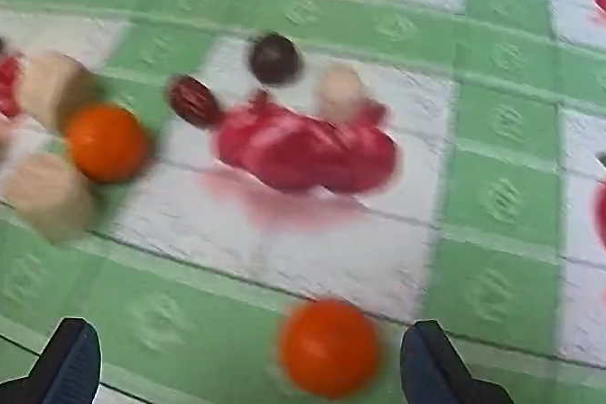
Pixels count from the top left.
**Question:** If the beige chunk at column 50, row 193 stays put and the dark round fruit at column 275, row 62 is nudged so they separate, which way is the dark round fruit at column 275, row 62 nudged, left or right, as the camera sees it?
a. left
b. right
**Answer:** b

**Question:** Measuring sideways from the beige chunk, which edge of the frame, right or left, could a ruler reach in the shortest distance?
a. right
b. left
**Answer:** b

